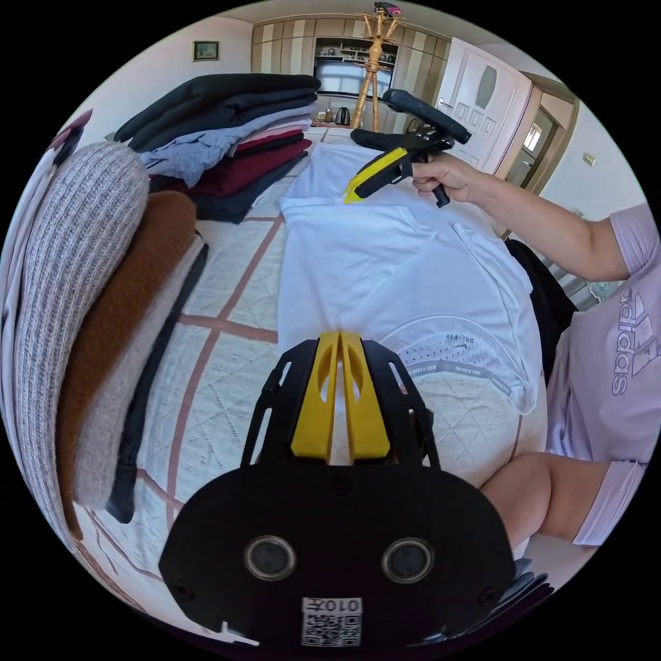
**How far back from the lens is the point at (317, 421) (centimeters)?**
7.1 centimeters

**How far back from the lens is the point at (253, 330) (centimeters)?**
18.5 centimeters

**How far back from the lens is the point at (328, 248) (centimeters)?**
23.6 centimeters

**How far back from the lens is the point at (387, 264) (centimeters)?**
22.9 centimeters

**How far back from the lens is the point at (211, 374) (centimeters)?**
16.4 centimeters

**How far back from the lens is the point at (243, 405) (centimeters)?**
15.7 centimeters

